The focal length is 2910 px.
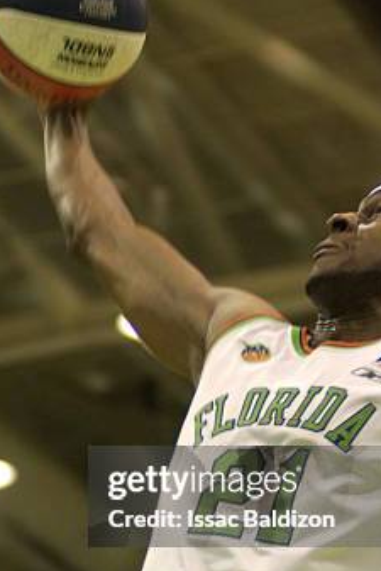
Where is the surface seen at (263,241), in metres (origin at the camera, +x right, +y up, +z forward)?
(0.40, 0.24, 15.81)

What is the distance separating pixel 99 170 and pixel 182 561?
120 centimetres

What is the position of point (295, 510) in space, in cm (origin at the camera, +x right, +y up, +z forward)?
(17, -37, 483)

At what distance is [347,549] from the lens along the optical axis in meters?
4.75

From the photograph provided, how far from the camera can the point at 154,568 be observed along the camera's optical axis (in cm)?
495

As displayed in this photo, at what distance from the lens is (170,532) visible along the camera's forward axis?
4985 millimetres

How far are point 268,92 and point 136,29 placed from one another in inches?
329

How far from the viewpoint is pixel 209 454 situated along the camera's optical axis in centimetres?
506

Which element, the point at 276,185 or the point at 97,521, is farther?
the point at 276,185

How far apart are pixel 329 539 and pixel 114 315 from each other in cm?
1103

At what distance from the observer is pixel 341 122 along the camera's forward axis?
14196 mm

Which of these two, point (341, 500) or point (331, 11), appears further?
point (331, 11)

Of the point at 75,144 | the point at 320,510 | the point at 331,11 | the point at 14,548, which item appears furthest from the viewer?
the point at 14,548

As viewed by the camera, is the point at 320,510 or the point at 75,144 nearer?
the point at 320,510

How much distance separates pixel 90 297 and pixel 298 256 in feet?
4.26

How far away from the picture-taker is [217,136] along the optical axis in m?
14.4

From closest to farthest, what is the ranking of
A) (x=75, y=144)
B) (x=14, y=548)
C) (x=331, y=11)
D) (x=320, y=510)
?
(x=320, y=510) → (x=75, y=144) → (x=331, y=11) → (x=14, y=548)

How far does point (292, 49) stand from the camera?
13.4 m

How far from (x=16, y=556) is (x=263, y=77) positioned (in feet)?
16.2

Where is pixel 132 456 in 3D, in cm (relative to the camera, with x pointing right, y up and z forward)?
(-15, -45, 762)

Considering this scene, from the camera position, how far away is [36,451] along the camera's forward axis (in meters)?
17.5

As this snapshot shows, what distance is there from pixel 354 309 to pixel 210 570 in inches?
33.0

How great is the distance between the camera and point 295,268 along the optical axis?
1508 cm
